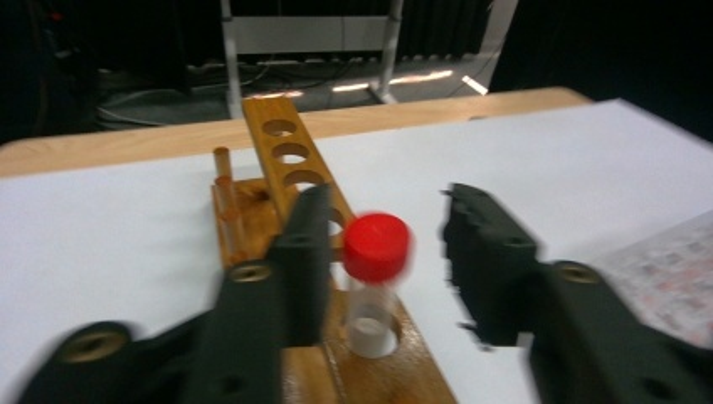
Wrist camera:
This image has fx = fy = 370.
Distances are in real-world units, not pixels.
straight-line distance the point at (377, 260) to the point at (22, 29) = 54.1 in
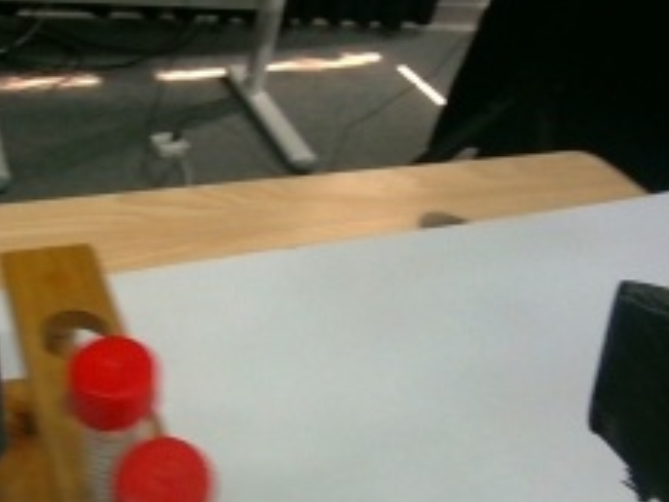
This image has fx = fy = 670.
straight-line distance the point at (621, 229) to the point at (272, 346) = 13.0 in
